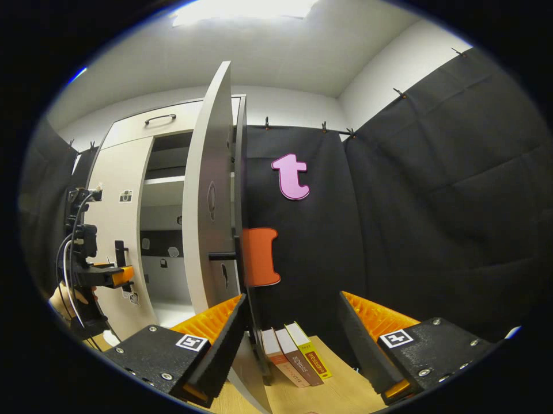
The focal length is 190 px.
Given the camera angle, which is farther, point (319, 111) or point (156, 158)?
point (319, 111)

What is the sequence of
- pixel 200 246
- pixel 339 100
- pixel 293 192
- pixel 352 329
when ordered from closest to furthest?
pixel 352 329, pixel 200 246, pixel 293 192, pixel 339 100

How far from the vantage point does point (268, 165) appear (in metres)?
1.09

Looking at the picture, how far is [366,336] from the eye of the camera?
0.222 ft

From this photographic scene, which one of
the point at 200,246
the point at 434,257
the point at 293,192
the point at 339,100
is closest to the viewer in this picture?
the point at 200,246

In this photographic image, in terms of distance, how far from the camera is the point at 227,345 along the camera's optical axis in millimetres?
77

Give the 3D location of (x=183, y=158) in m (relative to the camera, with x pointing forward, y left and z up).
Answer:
(0.666, 0.384, 0.223)

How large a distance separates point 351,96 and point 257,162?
2.09 meters

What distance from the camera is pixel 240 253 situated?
0.607ft

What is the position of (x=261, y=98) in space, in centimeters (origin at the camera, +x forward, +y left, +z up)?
(207.0, 23.5, 165.8)

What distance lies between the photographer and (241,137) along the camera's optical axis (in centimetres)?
48.2

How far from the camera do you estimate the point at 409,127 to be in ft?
2.17

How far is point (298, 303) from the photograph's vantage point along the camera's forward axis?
853 millimetres

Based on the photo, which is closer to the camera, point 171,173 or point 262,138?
point 171,173

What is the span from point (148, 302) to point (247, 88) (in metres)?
2.82

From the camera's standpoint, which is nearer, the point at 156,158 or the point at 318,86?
the point at 156,158

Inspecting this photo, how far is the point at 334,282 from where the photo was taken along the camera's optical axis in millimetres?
895

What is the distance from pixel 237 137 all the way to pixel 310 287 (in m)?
0.87

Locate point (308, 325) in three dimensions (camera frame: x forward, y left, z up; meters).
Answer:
(0.803, -0.161, -0.733)

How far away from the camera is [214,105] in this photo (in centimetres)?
20.8

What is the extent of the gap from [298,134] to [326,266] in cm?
101.4

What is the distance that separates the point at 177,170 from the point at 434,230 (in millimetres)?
1149

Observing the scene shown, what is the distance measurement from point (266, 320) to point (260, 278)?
283mm
